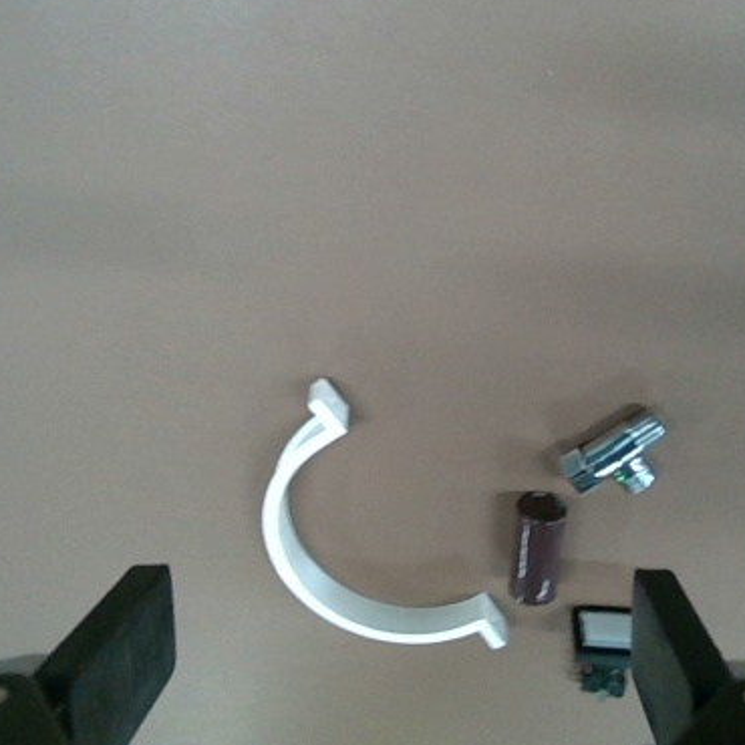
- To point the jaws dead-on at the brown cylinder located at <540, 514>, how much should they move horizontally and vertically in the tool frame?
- The alignment correction needed for the brown cylinder located at <540, 514> in the gripper's own frame is 60 mm right and 74 mm down.
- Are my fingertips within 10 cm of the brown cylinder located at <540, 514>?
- no
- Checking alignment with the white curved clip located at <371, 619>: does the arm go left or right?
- The lateral correction needed for the white curved clip located at <371, 619> is to the left.
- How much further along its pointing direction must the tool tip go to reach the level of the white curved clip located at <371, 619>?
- The forward offset of the white curved clip located at <371, 619> from the gripper's fingertips along the tool axis is 305 mm.
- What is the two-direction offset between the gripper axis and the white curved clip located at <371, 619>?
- Aligning the claw with the white curved clip located at <371, 619> in the gripper's own frame takes 40 mm left and 152 mm down.
